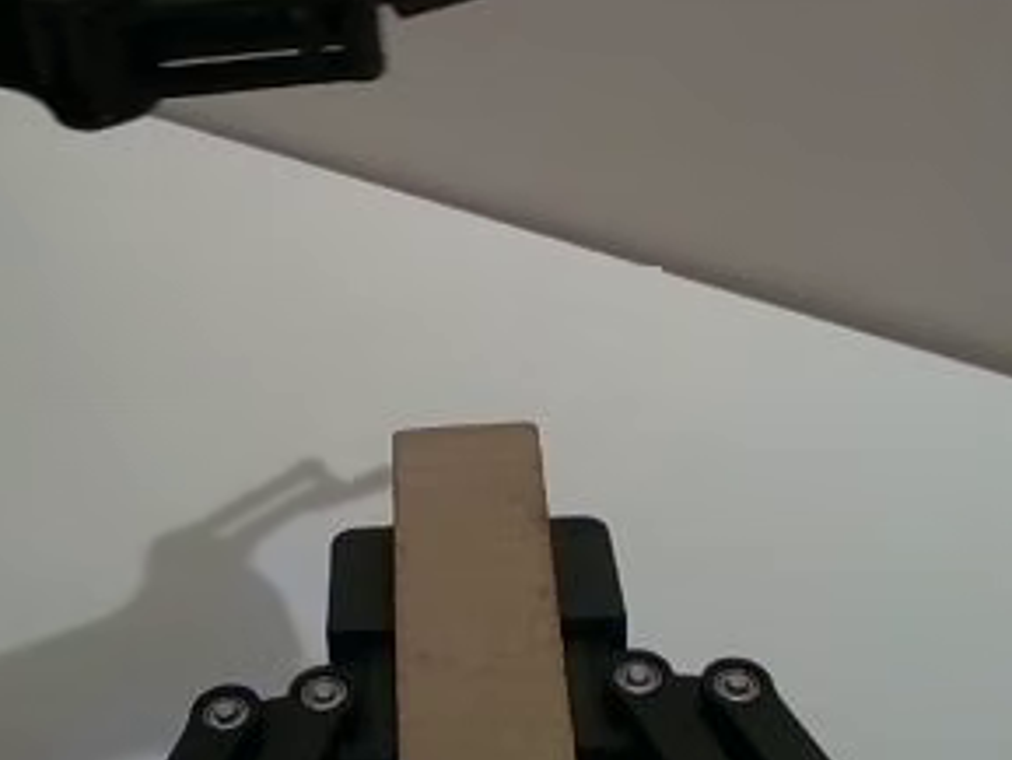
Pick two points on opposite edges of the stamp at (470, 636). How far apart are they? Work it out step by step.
Physical span ≈ 1.7 cm
Edges: (396, 641), (560, 632)
Span in the image = √((560 − 396)² + (641 − 632)²) = 164 px
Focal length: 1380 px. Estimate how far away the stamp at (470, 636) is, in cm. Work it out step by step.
Depth = focal length × physical span / span in the image = 1380 × 1.7 / 164 = 14.3 cm
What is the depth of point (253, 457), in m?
0.442
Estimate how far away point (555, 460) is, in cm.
43.0
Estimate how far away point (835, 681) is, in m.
0.347
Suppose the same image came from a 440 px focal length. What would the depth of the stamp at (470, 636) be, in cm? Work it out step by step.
Depth = focal length × physical span / span in the image = 440 × 1.7 / 164 = 4.6 cm
